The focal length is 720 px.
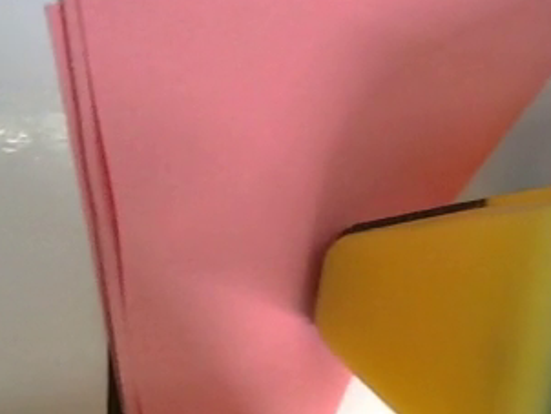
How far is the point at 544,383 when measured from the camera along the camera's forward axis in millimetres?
74

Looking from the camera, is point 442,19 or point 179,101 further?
point 442,19

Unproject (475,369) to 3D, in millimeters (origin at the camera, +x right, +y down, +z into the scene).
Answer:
(22, 18, 79)

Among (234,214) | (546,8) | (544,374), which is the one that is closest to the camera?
(544,374)

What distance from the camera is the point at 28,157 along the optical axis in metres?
0.079

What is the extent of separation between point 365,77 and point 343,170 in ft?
0.046

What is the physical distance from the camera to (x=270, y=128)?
3.83 inches

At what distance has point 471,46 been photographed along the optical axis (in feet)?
0.388

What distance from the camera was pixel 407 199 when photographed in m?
0.115

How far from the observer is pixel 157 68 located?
86mm

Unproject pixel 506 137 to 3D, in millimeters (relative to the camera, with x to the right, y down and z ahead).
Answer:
(41, -12, 127)

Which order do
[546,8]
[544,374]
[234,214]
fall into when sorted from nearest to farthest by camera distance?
[544,374], [234,214], [546,8]

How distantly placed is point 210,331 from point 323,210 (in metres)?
0.024

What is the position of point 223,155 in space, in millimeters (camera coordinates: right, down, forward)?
(-7, -7, 93)

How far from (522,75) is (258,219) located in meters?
0.060

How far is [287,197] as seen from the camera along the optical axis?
10.0 centimetres

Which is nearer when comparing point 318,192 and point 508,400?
point 508,400

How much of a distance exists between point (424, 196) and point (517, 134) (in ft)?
0.083

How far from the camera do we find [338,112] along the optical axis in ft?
0.340

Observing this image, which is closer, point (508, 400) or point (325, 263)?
point (508, 400)

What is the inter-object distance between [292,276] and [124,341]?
2.6 centimetres

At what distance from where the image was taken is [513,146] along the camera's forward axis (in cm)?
12.9

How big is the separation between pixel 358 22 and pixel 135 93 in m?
0.036
